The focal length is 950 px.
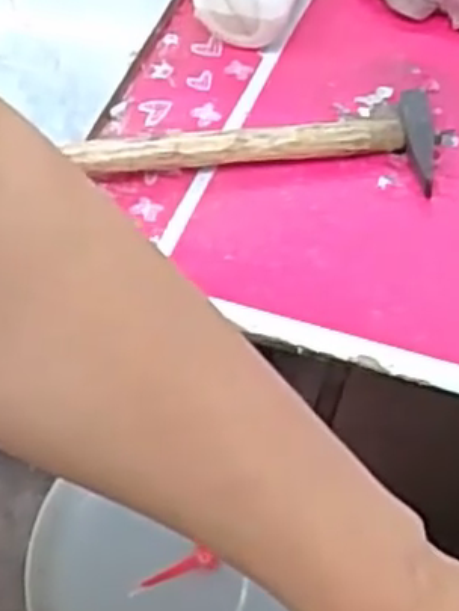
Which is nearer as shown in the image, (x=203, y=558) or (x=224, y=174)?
(x=224, y=174)

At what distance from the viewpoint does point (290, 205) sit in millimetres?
578

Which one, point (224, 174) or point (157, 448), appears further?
point (224, 174)

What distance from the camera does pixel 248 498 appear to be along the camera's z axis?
30.9cm

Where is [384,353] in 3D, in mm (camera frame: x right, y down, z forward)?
(83, 26, 510)

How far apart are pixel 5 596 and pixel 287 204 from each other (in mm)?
817

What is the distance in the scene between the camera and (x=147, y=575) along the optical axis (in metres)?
0.85

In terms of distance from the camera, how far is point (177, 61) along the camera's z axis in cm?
66.6

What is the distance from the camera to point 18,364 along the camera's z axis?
287 millimetres

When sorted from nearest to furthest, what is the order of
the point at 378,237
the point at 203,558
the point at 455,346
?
the point at 455,346 → the point at 378,237 → the point at 203,558

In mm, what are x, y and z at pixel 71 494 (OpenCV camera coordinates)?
(-138, 165, 901)

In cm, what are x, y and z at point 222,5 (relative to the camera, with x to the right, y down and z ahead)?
(-0.5, -20.1, 62.7)

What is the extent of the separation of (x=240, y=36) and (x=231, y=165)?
0.11 metres

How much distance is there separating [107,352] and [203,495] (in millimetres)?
56

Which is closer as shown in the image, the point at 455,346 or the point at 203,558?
the point at 455,346

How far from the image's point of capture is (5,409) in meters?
0.30

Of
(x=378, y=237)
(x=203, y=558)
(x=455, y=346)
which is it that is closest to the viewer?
(x=455, y=346)

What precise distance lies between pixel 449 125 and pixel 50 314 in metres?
0.37

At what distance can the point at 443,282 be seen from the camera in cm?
52.4

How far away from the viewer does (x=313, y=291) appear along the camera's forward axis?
0.54 metres

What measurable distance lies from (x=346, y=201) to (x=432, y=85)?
0.11 meters

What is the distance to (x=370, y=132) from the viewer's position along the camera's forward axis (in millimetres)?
580

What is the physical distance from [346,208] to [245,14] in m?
0.16
